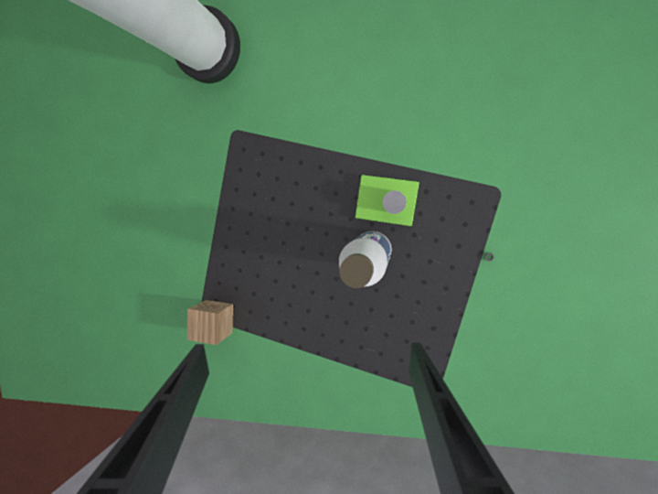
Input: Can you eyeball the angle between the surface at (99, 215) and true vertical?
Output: 90°
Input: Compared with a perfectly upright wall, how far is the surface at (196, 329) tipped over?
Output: 90°
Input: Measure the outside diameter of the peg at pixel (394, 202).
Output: 3 cm
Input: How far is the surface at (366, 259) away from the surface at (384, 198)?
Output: 12 cm
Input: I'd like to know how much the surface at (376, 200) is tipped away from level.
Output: 0°
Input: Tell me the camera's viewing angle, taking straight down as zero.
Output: 15°
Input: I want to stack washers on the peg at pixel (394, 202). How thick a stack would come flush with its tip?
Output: 3 cm
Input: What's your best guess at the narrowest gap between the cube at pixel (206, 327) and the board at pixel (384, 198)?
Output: 22 cm
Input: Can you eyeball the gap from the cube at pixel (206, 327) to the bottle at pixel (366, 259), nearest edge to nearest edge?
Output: 19 cm
